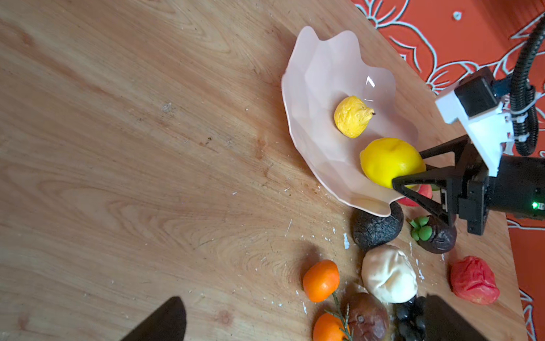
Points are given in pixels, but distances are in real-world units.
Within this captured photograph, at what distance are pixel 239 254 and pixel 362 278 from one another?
0.161 metres

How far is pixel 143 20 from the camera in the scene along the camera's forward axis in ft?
0.889

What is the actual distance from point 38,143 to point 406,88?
1.931ft

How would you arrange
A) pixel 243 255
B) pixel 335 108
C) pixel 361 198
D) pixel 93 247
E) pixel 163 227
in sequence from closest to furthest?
pixel 93 247
pixel 163 227
pixel 243 255
pixel 361 198
pixel 335 108

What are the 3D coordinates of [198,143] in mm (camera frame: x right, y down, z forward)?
(-74, -26, 263)

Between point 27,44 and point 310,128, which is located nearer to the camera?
point 27,44

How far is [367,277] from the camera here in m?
0.286

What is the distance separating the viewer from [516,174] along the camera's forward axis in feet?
0.711

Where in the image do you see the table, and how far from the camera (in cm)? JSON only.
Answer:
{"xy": [101, 111], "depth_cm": 22.9}

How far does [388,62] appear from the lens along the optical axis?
51.2 centimetres

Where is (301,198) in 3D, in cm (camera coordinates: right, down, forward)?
(3.9, 3.4, 30.7)

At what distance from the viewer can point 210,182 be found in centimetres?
25.8

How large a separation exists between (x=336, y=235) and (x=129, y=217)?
9.10 inches

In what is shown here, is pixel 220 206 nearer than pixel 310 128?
Yes

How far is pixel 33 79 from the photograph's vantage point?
21.4 cm

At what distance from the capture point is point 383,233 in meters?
0.301

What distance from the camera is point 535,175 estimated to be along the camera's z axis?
0.208 meters

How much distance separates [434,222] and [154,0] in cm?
47.4
